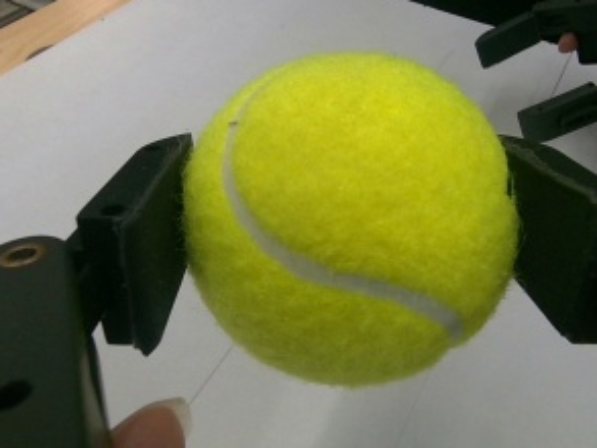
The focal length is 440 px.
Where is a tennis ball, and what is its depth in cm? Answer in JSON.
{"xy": [351, 216], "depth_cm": 7.8}
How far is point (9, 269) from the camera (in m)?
0.07
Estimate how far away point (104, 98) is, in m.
0.35
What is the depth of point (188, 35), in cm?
40.6
